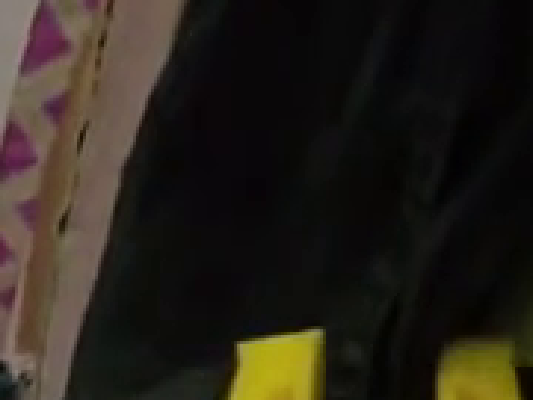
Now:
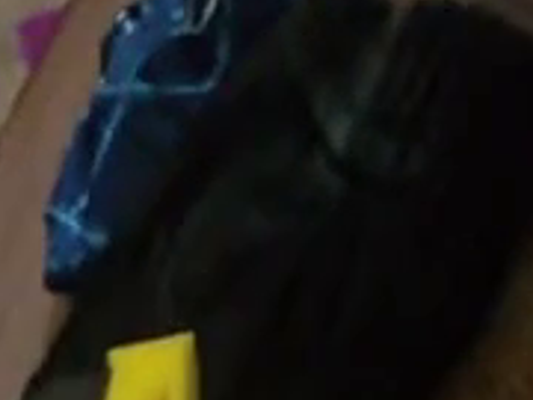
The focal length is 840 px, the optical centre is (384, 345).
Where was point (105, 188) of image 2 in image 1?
out of view
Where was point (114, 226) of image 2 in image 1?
out of view
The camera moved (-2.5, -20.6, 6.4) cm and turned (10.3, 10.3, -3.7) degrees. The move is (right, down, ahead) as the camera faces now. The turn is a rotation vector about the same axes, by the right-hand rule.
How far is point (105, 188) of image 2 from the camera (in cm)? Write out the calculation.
In image 1: out of view, so can't triangulate
Depth ≈ 57.2 cm
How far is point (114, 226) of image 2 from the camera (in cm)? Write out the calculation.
In image 1: out of view, so can't triangulate
Depth ≈ 54.5 cm
